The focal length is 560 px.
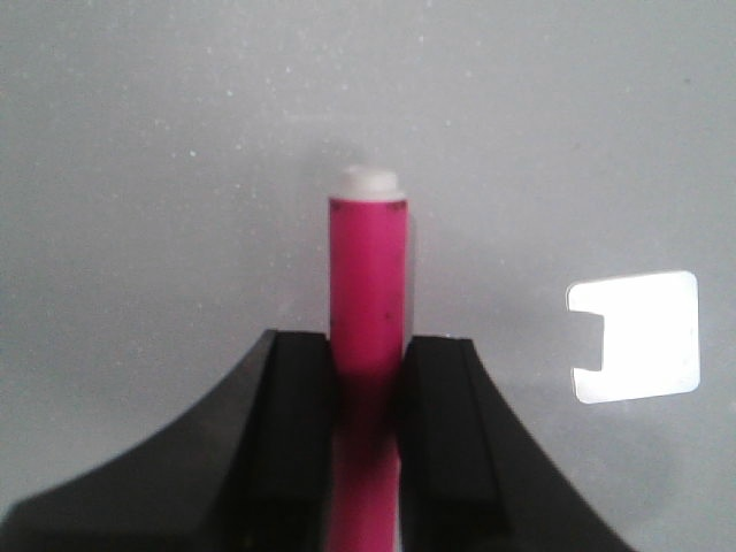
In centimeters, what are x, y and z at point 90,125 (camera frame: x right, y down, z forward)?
(-5.8, -2.6, 11.8)

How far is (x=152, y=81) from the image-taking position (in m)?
0.12

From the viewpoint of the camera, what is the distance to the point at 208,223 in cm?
12.0

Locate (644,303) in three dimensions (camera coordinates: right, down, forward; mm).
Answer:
(59, 11, 121)

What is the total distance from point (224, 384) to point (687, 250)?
0.10 meters

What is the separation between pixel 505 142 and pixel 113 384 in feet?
0.33

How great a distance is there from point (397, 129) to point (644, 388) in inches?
3.06

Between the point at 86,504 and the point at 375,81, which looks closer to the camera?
the point at 86,504

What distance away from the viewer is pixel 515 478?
76mm

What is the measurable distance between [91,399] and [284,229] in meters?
0.06

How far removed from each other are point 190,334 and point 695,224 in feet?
0.36

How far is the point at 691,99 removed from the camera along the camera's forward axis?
11.3 cm

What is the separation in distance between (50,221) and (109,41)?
40 mm

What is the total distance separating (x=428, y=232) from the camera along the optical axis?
0.392 ft

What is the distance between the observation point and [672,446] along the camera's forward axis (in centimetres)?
12.6

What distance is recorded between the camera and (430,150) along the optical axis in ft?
0.38

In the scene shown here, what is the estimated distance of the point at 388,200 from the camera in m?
0.10

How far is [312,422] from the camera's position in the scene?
8.6cm

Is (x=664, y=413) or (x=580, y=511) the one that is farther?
(x=664, y=413)

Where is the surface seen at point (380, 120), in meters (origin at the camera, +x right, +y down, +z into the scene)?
(0.002, -0.027, 0.115)

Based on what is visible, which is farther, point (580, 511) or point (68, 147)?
point (68, 147)
